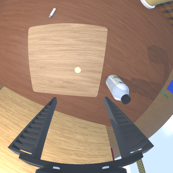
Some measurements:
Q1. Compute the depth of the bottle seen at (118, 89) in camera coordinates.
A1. Approx. 26.0 centimeters.

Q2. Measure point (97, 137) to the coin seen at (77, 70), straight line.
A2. Approx. 66.2 centimeters.

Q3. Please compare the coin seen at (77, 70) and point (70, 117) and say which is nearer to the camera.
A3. The coin seen at (77, 70).

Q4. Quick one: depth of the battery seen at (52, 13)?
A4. Approx. 20.9 centimeters.

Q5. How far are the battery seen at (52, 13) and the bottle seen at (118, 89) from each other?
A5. Approx. 36.3 centimeters.

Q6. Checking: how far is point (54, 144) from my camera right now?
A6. Approx. 46.0 centimeters.

